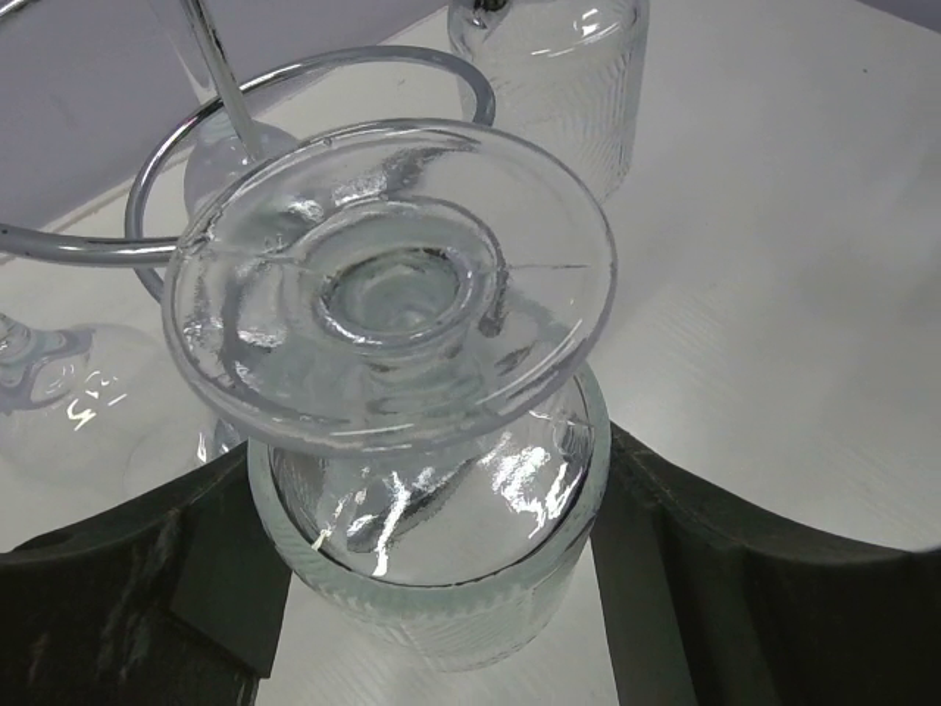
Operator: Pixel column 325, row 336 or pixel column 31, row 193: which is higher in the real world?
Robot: Of pixel column 325, row 336 and pixel column 31, row 193, pixel column 325, row 336 is higher.
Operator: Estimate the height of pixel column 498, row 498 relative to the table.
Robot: Pixel column 498, row 498 is 8.2 inches above the table.
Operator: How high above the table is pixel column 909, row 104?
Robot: Measured up from the table, pixel column 909, row 104 is at 0.0 inches.
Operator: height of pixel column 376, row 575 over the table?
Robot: Measured up from the table, pixel column 376, row 575 is at 8.2 inches.
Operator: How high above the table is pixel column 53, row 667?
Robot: Pixel column 53, row 667 is 9.7 inches above the table.
